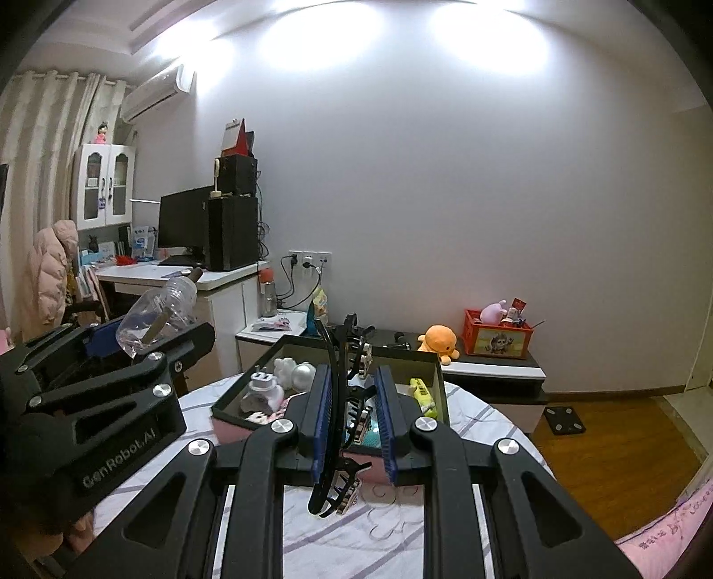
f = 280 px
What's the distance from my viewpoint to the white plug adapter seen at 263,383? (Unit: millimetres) roughly 338 millimetres
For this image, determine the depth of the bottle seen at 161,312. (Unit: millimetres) roughly 129 millimetres
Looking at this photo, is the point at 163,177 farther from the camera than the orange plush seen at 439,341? yep
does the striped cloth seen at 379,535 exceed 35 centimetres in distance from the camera nope
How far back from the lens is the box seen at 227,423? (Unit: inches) roughly 10.6 inches
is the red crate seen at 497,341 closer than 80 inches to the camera yep
